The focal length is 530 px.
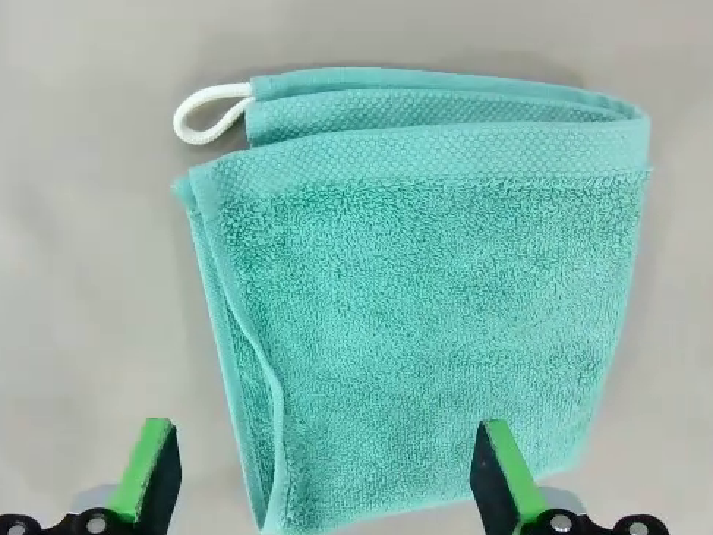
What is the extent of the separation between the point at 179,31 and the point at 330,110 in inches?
2.62

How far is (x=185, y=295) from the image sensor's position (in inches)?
8.81

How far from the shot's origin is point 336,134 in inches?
6.99

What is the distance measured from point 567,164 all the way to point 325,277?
0.099 metres

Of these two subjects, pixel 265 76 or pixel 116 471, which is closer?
pixel 265 76

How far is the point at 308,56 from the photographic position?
7.33 inches

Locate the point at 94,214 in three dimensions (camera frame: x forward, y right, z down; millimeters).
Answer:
(206, -112, -23)

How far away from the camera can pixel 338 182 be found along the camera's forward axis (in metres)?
0.184

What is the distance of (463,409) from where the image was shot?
0.224 m

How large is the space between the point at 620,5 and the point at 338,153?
0.135 meters

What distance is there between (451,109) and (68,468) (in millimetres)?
284

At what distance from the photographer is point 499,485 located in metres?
0.108

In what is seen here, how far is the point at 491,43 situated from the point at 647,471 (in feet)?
0.927

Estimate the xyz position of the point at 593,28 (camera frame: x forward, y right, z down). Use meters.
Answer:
(0.185, 0.097, -0.097)

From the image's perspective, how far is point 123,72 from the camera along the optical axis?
0.183m

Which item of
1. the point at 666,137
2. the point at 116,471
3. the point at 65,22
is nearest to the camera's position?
the point at 65,22

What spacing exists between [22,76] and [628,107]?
0.248m

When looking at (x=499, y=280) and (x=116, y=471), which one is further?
(x=116, y=471)

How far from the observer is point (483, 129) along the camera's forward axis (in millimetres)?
174

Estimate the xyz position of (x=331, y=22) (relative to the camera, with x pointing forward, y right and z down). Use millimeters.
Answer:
(182, -9, -91)

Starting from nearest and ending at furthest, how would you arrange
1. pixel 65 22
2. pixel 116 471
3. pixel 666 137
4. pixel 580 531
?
pixel 580 531, pixel 65 22, pixel 666 137, pixel 116 471

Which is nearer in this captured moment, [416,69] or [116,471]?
[416,69]

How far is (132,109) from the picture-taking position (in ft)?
0.621
